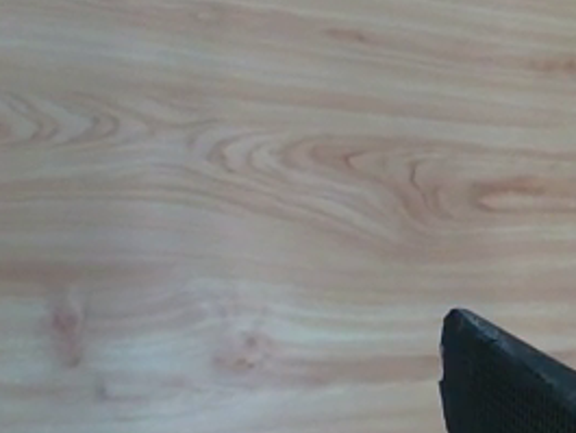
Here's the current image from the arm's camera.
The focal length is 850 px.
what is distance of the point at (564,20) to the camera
Approximately 20.9 in.
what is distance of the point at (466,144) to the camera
Approximately 19.3 in.
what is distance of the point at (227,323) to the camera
Approximately 16.4 in.
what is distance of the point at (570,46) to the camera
Approximately 20.9 in.
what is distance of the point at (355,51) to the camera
Approximately 18.3 in.
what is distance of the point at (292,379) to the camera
Approximately 16.9 in.
